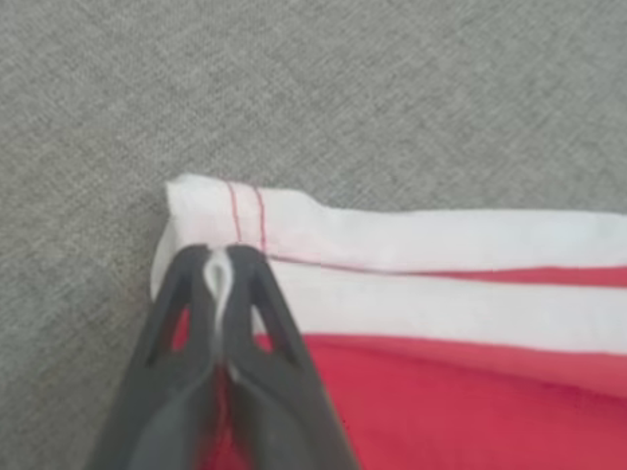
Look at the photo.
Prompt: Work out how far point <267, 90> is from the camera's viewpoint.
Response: about 14.5 cm

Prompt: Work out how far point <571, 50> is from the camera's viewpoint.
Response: about 18.5 cm

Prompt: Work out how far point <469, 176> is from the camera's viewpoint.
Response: about 15.7 cm

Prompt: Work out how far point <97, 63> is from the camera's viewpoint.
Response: about 13.3 cm

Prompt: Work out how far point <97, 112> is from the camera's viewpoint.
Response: about 12.9 cm

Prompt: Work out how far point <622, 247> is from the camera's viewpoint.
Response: about 16.0 cm

